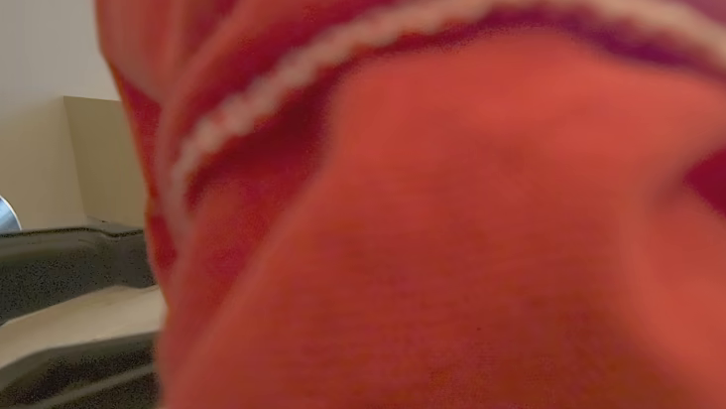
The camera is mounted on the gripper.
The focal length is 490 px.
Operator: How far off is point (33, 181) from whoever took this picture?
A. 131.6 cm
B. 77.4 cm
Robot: A. 131.6 cm
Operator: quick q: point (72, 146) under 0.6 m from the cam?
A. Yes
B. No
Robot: B. No
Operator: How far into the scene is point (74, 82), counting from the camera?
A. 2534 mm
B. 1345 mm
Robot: B. 1345 mm
